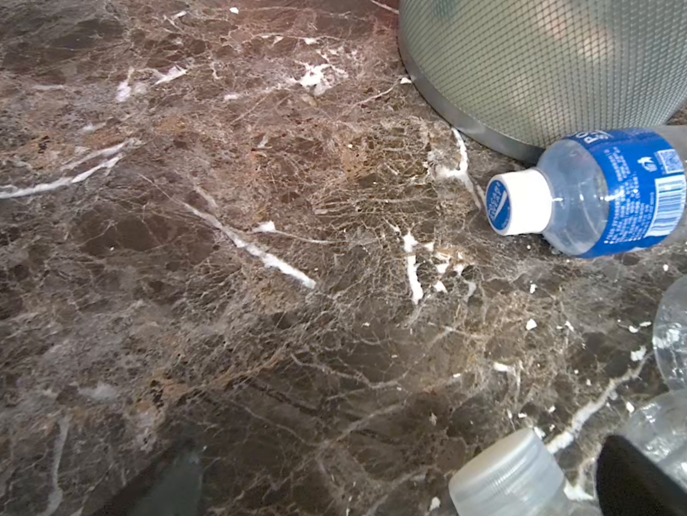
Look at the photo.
[request] If the photo were flipped vertically, which side would the pale ribbed bottle cap at (512, 479) be on, right or left?
[reply] right
[request] Should a hand pushing the Pocari bottle at (630, 189) toward the gripper rest on its left side, camera's view?
[reply] no
[request] With a barrier placed midway between the Pocari bottle at (630, 189) and the pale ribbed bottle cap at (512, 479), which side of it in the image, right or left, would the arm reach to grab the pale ribbed bottle cap at (512, 479)?
[reply] left
[request] If this photo were flipped upside down, would the Pocari bottle at (630, 189) appear above the pale ribbed bottle cap at (512, 479)?
[reply] no
[request] Ranked by vertical place in the image, with rank 1 nearest the top edge, which of the pale ribbed bottle cap at (512, 479) or the Pocari bottle at (630, 189) has the lower-numbered rank?
[reply] the Pocari bottle
